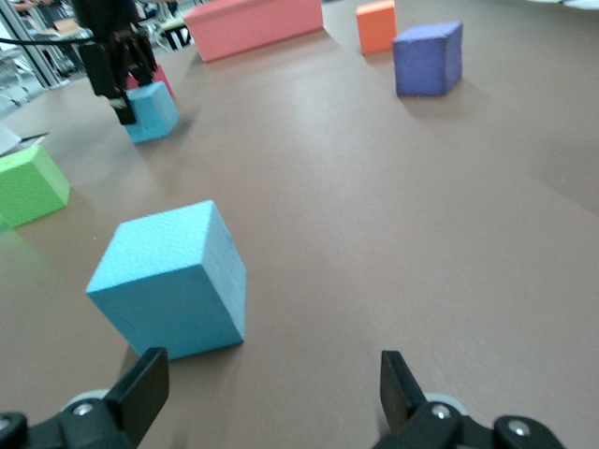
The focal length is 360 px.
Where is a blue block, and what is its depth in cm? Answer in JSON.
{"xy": [167, 282], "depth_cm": 17.6}
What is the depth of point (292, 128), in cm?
43.2
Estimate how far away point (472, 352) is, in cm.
17.1
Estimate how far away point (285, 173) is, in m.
0.351
